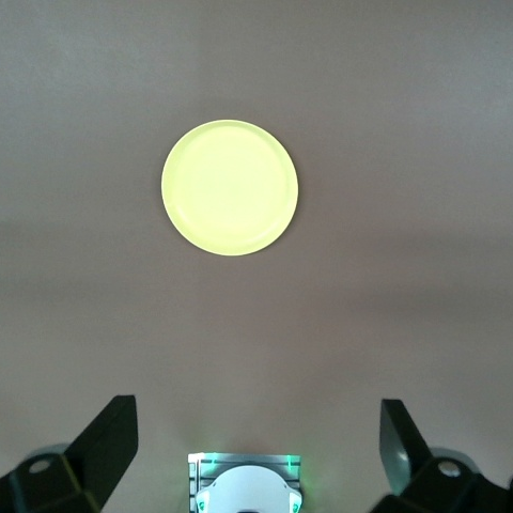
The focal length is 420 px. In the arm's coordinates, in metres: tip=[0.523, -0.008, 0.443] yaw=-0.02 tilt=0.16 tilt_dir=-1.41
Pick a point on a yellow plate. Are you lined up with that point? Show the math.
Yellow plate: at (229, 176)
Where the gripper would land: (269, 215)
Offset right in the image ≈ -0.054 m
Offset up in the image ≈ 0.056 m
Image right, in the arm's axes = (cos(yaw), sin(yaw)) = (cos(-0.02), sin(-0.02)) = (1.000, -0.020)
Image up, in the arm's axes = (-sin(yaw), cos(yaw)) = (0.020, 1.000)
Move = offset right · image right + offset up · image up = -0.054 · (1.000, -0.020) + 0.056 · (0.020, 1.000) = (-0.053, 0.057) m
Target = tip + move = (0.523, -0.008) + (-0.053, 0.057) = (0.470, 0.049) m
Length of the move = √((-0.053)² + 0.057²) = 0.078 m
Lined up (within 0.02 m)? 0.078 ≥ 0.02, so no
